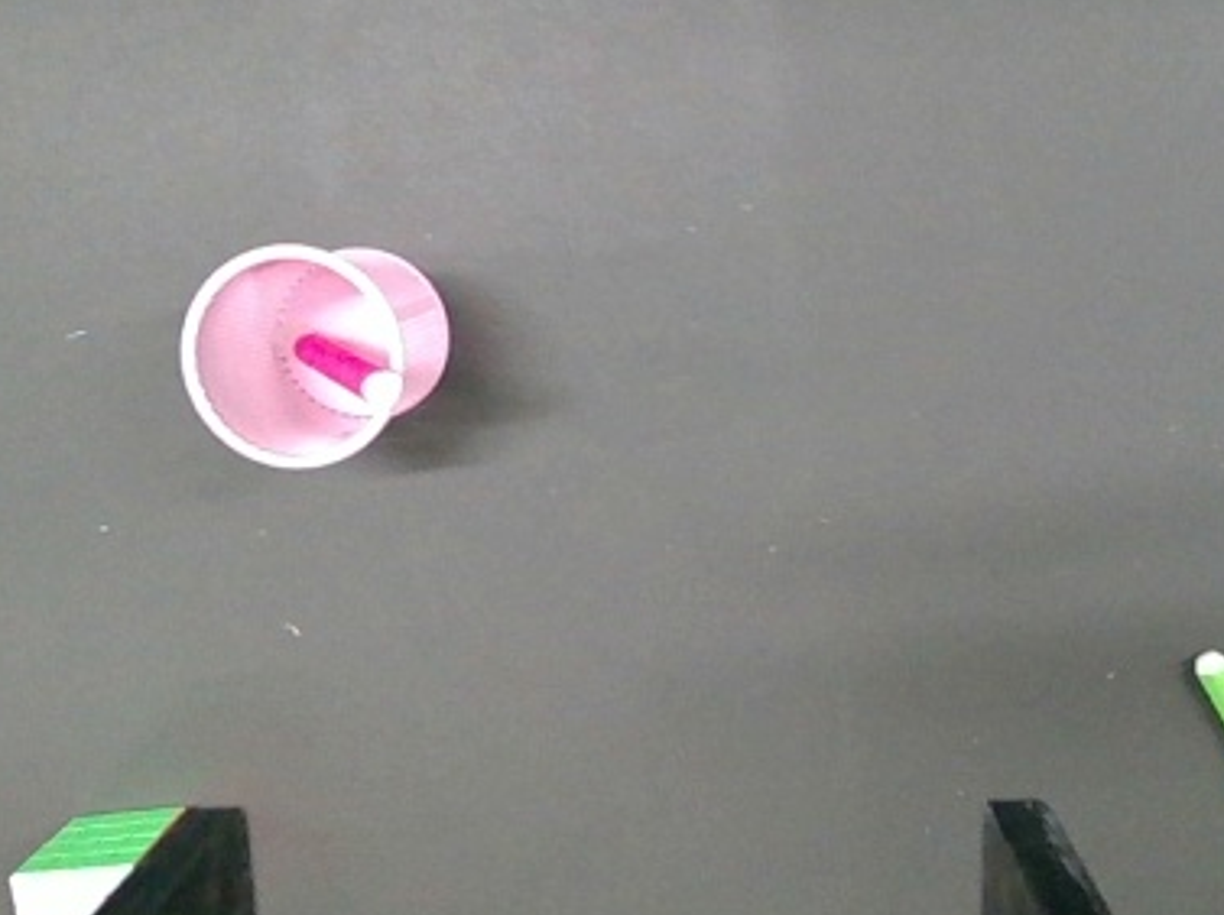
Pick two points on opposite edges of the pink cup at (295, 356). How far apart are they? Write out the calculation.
Actual size ≈ 11.5 cm
Edges: (183, 356), (446, 356)
Apparent size = 446 - 183 = 263 px
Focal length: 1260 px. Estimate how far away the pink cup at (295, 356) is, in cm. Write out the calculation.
Distance from the camera = focal length × actual size / apparent size = 1260 × 11.5 / 263 = 55.1 cm
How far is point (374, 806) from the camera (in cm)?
63.4
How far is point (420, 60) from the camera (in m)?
0.577
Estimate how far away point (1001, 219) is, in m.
0.579
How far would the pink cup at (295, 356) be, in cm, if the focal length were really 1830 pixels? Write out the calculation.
Distance from the camera = focal length × actual size / apparent size = 1830 × 11.5 / 263 = 80.0 cm
